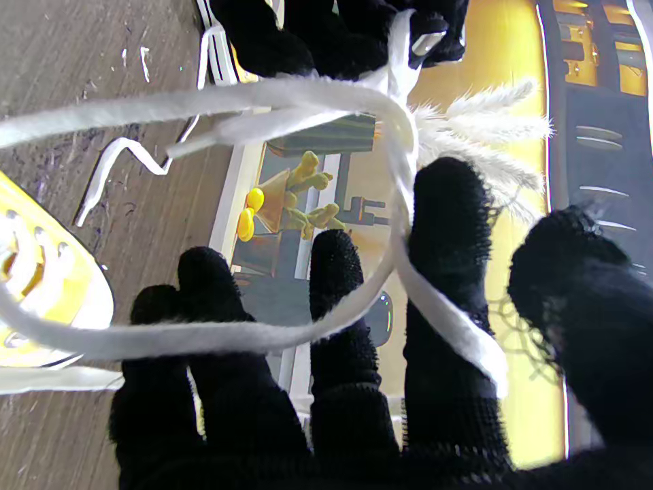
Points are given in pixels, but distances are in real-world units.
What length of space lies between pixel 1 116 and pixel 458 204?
0.228 metres

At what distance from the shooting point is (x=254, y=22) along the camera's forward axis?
0.147 m

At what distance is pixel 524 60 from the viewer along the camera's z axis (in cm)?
64.7

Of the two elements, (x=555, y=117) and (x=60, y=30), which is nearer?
(x=60, y=30)

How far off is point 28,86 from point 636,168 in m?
0.796

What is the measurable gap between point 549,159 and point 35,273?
68.5 centimetres

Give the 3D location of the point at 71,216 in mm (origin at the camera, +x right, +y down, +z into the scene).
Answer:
(-176, -19, 251)

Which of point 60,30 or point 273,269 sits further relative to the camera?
point 273,269

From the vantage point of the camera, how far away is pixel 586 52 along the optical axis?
25.87 inches

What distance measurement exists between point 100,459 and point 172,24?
16.65 inches

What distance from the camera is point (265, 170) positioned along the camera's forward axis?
0.583 m

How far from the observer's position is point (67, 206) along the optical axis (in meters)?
0.245

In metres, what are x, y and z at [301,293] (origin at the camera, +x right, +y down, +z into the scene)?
(-0.037, 0.072, 0.543)

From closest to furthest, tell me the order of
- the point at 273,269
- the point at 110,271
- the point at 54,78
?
1. the point at 54,78
2. the point at 110,271
3. the point at 273,269

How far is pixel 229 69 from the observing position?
465mm

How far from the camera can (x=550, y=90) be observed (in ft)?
2.085

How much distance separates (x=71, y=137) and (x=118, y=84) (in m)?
0.073

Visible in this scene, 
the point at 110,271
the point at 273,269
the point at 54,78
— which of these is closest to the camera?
the point at 54,78

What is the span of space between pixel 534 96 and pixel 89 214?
2.236 feet

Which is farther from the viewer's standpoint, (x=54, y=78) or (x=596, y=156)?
(x=596, y=156)

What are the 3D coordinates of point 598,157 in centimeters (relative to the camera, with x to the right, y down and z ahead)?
(44.6, -14.3, 61.6)

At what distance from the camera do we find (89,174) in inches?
10.37

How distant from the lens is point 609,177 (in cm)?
61.1
